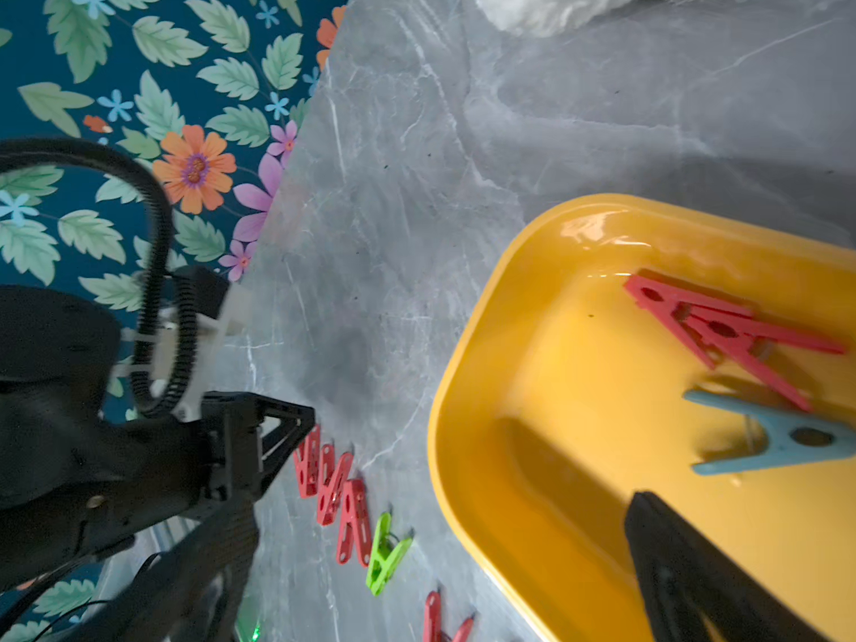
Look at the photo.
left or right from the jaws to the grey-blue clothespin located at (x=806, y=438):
right
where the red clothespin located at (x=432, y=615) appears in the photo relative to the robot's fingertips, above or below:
below
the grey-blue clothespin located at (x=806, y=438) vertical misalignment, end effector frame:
down by 3 cm
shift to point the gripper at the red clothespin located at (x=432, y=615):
left by 0 cm; down by 18 cm
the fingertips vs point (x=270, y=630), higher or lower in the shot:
higher
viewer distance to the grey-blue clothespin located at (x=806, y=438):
15 cm
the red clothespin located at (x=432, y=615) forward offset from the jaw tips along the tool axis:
7 cm
